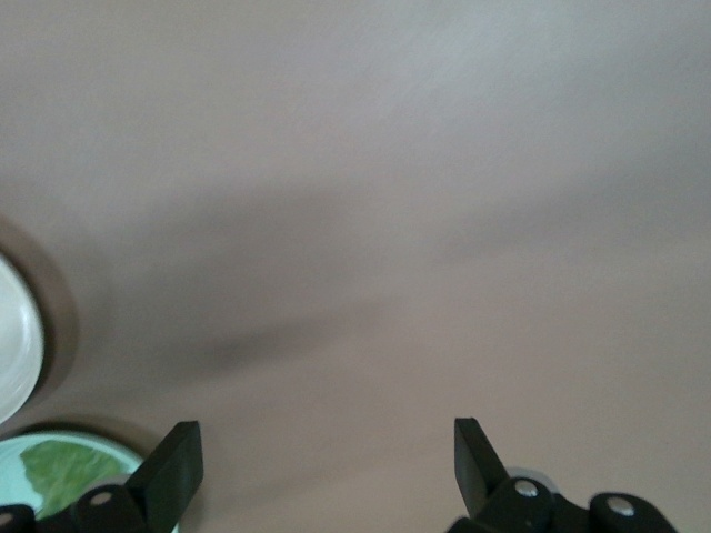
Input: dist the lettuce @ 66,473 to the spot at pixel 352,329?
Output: Around 285 mm, point to point.
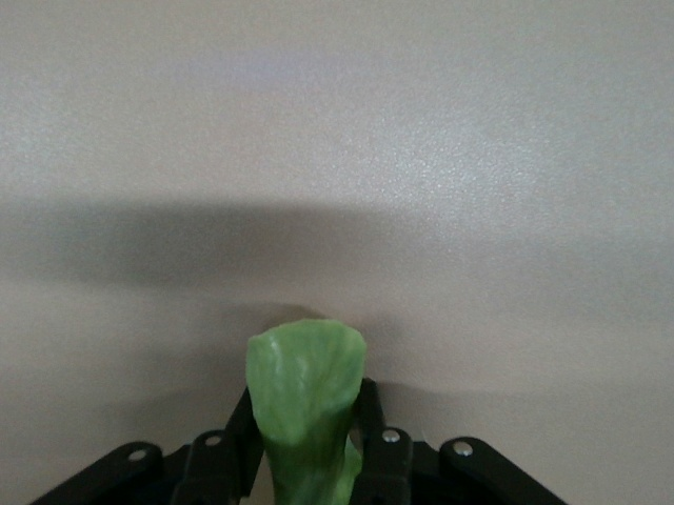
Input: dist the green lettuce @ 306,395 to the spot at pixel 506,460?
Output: Around 59 mm, point to point.
